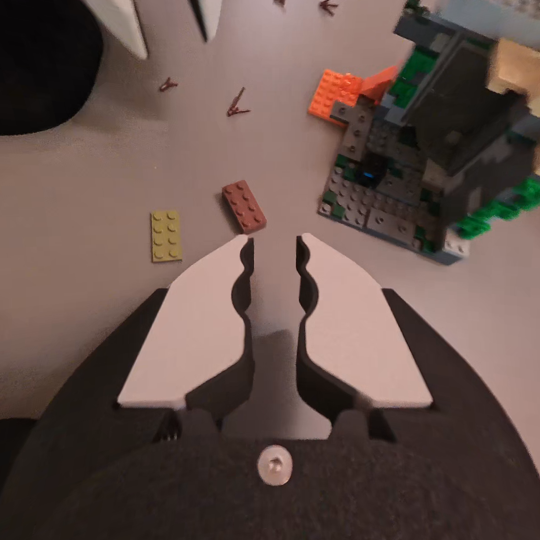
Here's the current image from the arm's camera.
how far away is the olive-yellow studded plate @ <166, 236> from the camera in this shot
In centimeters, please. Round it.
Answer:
18 cm.
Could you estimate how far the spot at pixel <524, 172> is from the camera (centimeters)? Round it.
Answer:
14 cm.
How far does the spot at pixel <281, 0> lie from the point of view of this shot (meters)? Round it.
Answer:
0.25 m.
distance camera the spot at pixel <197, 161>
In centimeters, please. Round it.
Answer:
20 cm.
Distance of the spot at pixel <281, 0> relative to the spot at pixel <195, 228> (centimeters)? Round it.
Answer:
23 cm.
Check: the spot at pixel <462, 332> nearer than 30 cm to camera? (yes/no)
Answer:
Yes.
